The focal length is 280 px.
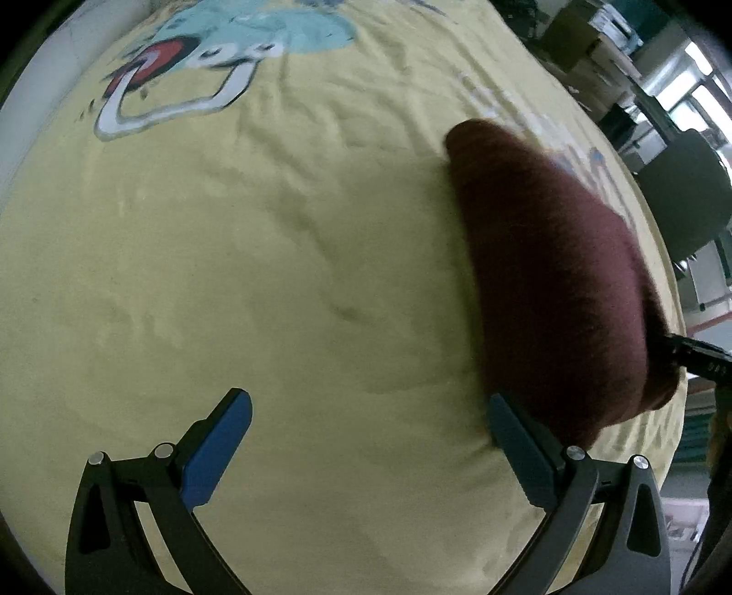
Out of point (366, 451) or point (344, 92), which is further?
point (344, 92)

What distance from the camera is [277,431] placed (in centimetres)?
15.8

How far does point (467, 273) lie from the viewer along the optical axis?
210mm

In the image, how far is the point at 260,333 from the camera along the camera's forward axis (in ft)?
0.559

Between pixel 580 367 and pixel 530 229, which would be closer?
pixel 580 367

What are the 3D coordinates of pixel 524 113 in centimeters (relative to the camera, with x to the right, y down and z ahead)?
(25.3, -31.2, 31.7)

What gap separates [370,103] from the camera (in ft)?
0.790

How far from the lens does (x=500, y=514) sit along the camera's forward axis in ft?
0.557

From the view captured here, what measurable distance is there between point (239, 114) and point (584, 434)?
37.9 centimetres

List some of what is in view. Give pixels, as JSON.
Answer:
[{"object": "blue cartoon animal", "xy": [219, 60]}]

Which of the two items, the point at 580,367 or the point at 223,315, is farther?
the point at 223,315

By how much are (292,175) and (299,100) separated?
0.111 metres

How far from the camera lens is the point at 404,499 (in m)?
0.162

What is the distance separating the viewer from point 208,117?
203mm

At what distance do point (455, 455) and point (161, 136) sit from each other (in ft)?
1.285

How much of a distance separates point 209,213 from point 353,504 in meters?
0.234

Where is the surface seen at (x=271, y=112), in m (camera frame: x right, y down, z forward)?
(-0.095, -0.192, 0.216)

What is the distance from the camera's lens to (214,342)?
16.3 cm
